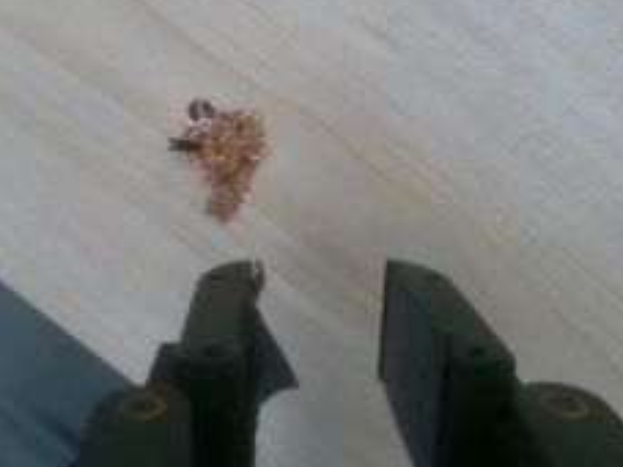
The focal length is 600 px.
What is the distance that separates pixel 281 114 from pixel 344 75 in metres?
0.015

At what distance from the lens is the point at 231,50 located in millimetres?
128

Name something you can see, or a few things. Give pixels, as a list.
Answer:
- crumpled coppery chain [226, 149]

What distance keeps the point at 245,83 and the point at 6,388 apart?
0.121 meters

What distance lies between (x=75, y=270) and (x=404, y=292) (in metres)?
0.084

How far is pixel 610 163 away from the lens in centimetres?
12.6

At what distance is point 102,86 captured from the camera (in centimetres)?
13.1

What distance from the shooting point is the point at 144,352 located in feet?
0.461

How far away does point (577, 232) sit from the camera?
128mm

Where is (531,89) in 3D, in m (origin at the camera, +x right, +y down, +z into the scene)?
(0.044, -0.029, 0.125)

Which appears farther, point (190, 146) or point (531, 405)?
point (190, 146)

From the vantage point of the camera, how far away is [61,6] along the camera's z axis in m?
0.129

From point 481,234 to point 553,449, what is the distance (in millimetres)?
72

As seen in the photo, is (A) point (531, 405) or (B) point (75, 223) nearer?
(A) point (531, 405)

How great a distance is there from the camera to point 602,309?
0.427 feet

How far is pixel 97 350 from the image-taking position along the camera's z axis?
0.142 metres

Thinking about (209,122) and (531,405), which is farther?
(209,122)

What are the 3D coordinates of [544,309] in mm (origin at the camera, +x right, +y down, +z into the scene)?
(50, 16, 131)
